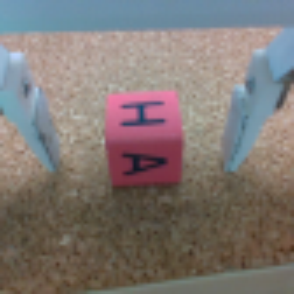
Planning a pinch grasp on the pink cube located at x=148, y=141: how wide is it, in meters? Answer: 0.033m
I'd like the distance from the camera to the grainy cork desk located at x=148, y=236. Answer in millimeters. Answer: 169mm
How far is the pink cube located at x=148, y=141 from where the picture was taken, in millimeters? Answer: 165mm
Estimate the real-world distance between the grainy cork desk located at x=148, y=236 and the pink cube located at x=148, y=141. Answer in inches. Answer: 1.7in
